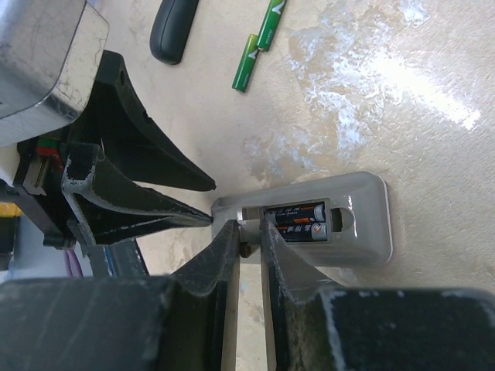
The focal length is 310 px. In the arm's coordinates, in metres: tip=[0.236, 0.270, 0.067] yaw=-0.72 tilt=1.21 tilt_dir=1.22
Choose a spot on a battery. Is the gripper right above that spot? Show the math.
Battery: at (246, 65)
Spot straight below the gripper: (295, 229)
Offset right in the picture ≈ -0.047 m
Offset up in the picture ≈ 0.129 m
Picture right, in the arm's axes = (cos(yaw), sin(yaw)) = (cos(-0.72), sin(-0.72)) = (0.752, -0.659)
Picture up, in the arm's axes = (-sin(yaw), cos(yaw)) = (0.659, 0.752)
Move = offset right × picture right + offset up × picture up = -0.047 × (0.752, -0.659) + 0.129 × (0.659, 0.752) = (0.050, 0.128) m
New position = tip + move = (0.236, 0.270) + (0.050, 0.128) = (0.286, 0.398) m
Length of the move = √(0.050² + 0.128²) = 0.137 m
Lined up (within 0.02 m)? 0.137 ≥ 0.02, so no
